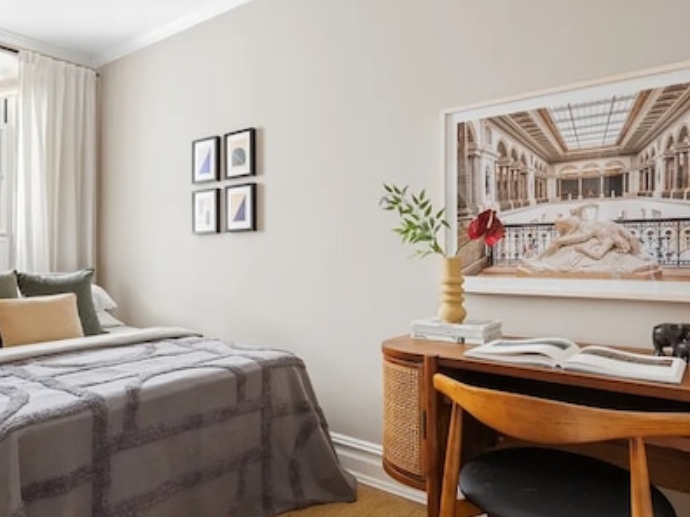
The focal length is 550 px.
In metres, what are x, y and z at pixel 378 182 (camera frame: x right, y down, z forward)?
(0.14, -0.35, 2.61)

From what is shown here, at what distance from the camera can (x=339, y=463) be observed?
8.25 feet

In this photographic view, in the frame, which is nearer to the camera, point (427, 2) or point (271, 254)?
point (427, 2)

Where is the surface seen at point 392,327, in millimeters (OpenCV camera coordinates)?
(204, 317, 2559)

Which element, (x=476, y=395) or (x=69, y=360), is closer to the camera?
(x=476, y=395)

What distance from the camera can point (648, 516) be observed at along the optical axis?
4.17 feet

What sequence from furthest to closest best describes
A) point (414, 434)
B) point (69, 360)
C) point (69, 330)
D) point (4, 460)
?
point (69, 330) → point (69, 360) → point (414, 434) → point (4, 460)

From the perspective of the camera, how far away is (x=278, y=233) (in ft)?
9.73

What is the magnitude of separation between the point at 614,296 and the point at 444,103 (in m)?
1.01

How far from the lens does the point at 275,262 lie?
9.79 ft

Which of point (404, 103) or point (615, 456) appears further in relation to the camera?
point (404, 103)

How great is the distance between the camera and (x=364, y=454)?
2.65 m

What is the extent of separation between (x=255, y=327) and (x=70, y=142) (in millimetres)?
2021

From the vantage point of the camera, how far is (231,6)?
3.15 m

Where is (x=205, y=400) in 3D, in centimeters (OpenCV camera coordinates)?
(-53, 54, 202)

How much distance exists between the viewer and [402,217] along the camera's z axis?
2521mm

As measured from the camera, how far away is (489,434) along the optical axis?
6.82 feet

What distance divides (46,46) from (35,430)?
3.20m

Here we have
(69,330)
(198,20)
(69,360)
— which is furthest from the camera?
(198,20)

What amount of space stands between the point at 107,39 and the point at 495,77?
274 cm

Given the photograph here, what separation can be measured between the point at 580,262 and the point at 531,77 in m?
0.73

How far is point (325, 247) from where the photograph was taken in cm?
278

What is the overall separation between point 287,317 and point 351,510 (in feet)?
3.33
